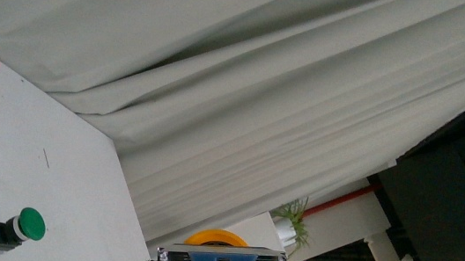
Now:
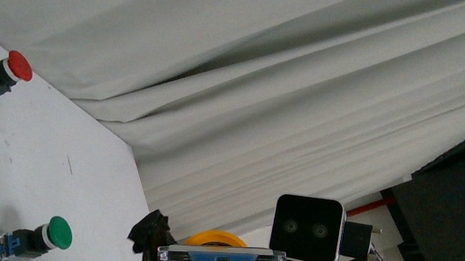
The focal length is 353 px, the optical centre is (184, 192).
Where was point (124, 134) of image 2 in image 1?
[104, 126]
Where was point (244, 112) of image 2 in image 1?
[224, 101]
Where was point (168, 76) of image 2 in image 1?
[144, 66]
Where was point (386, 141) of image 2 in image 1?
[368, 127]
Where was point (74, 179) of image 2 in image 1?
[51, 172]
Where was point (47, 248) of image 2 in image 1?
[20, 240]
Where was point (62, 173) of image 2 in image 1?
[38, 166]
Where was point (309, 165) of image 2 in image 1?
[293, 153]
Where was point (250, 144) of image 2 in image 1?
[232, 133]
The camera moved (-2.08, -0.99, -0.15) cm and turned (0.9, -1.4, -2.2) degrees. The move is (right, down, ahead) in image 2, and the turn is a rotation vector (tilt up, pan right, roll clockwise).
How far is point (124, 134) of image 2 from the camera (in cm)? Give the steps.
In image 1: (104, 126)
Lens distortion: small
Without the rotation = (104, 126) rotated by (-0.9, 1.4, 2.2) degrees = (116, 129)
Shift in x = 116 − 124 = -8 px, too small to triangulate
Depth by eye ≈ 84.7 cm
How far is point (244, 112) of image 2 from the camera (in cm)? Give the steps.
In image 1: (224, 101)
Lens distortion: small
Without the rotation = (224, 101) rotated by (-0.9, 1.4, 2.2) degrees = (236, 108)
Shift in x = 236 − 244 = -8 px, too small to triangulate
Depth by eye ≈ 88.6 cm
